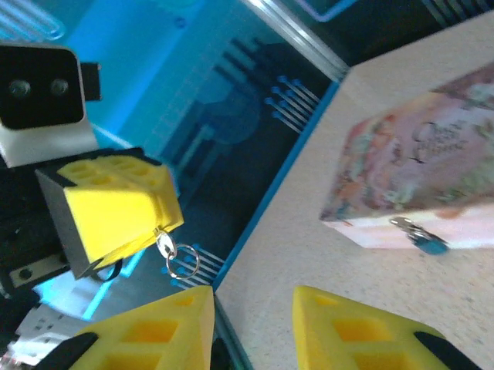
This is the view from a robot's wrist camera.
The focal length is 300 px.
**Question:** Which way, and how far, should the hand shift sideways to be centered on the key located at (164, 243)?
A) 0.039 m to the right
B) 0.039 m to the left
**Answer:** B

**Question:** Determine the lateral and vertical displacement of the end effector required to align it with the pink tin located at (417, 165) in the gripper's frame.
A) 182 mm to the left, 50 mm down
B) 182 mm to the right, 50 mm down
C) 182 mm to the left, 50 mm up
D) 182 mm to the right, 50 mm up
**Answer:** B

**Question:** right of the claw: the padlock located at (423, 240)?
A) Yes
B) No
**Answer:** A

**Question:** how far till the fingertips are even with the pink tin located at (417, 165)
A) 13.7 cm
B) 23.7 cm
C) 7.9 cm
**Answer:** B

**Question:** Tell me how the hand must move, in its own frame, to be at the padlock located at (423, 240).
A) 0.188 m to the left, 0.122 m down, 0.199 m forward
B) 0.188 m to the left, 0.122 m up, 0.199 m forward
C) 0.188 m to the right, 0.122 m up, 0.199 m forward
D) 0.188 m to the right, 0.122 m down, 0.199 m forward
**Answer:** D

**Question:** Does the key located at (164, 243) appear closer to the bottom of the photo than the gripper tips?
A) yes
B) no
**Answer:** B

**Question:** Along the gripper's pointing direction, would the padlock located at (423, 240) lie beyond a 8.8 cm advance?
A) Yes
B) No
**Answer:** A

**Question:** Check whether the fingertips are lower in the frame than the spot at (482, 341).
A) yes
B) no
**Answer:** B

